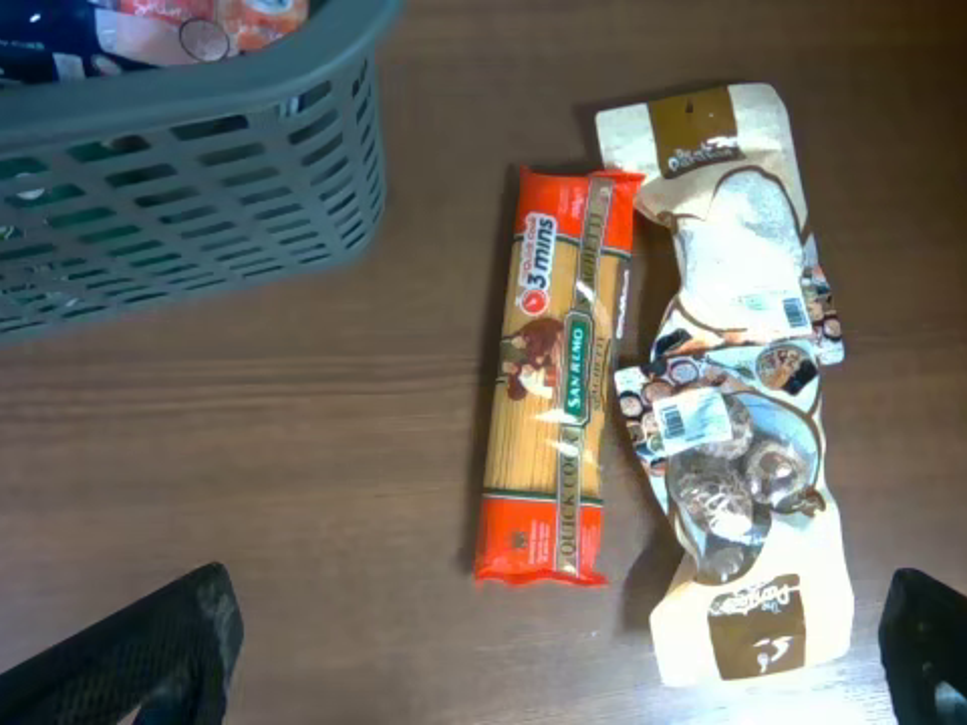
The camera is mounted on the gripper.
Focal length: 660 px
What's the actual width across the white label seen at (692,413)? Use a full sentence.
In reality, the white label seen at (692,413) is 0.049 metres wide.
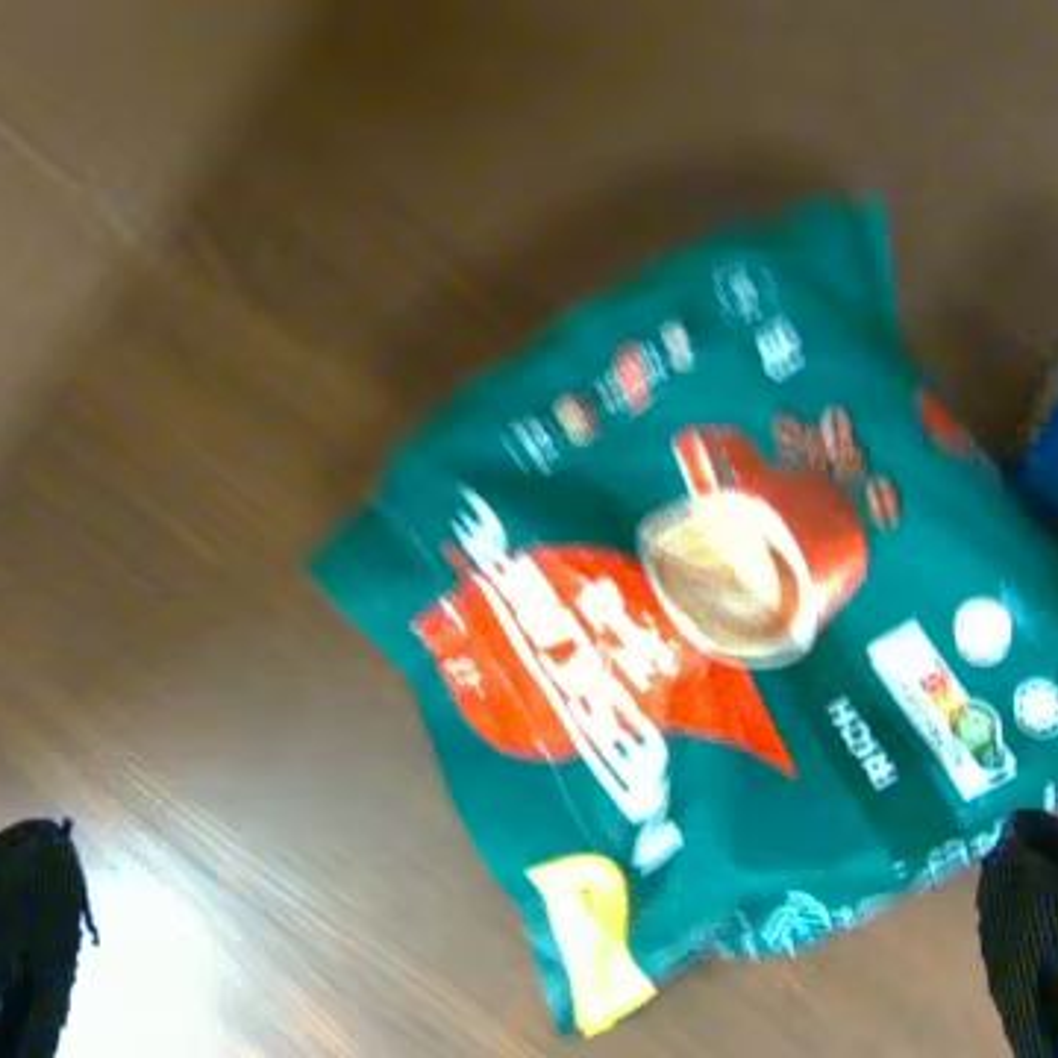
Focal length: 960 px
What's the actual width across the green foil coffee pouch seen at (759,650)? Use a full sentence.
In reality, the green foil coffee pouch seen at (759,650) is 0.200 metres wide.
